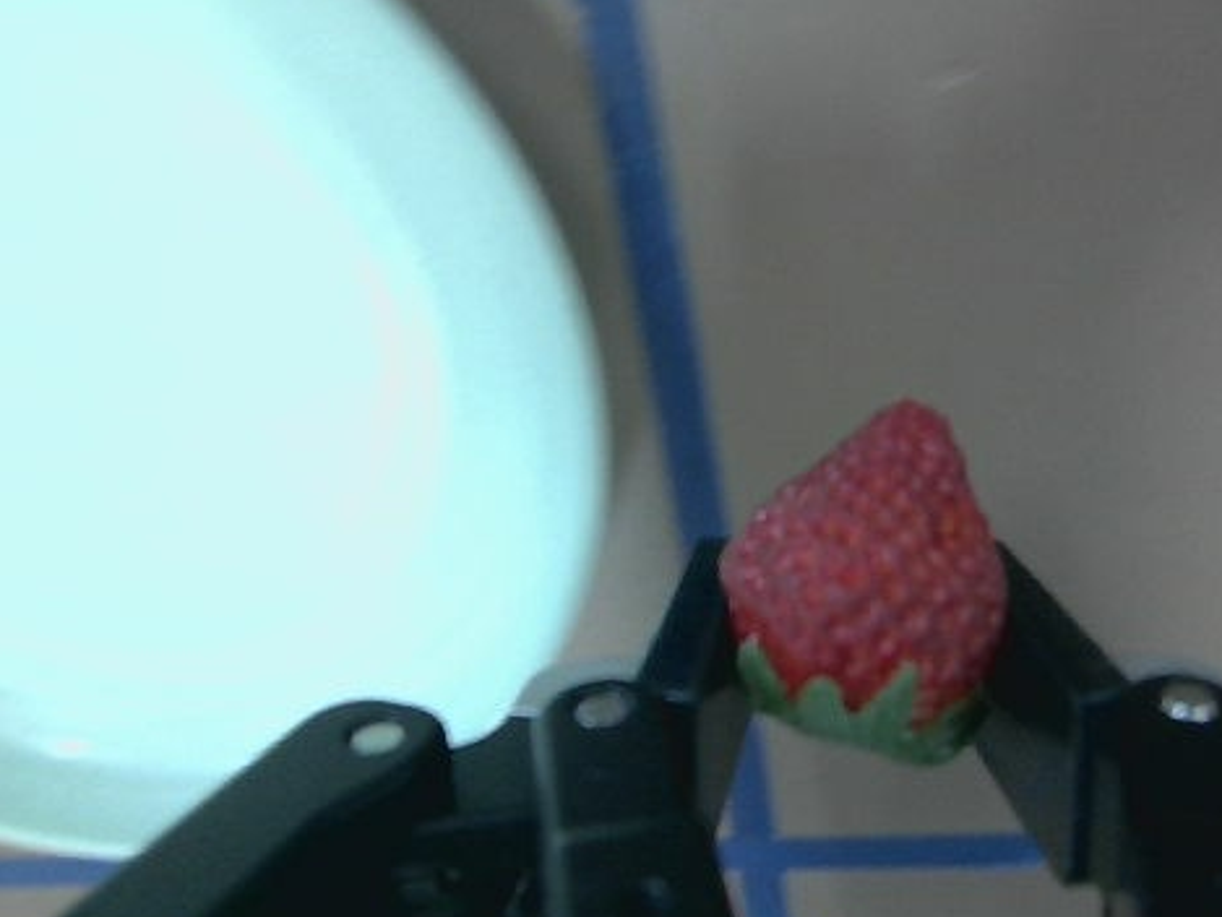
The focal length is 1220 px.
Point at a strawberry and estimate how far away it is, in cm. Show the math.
Position in the image: (863, 579)
Edges: (813, 467), (928, 763)
Apparent span = √((928 - 813)² + (763 - 467)²) = 318 px
Physical span ≈ 3.2 cm
Depth = focal length · physical span / apparent span = 1220 · 3.2 / 318 = 12.3 cm
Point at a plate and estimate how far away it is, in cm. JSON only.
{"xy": [261, 431], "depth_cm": 20.3}
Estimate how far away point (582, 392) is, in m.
0.196
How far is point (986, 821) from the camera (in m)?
0.231
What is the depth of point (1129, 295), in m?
0.188
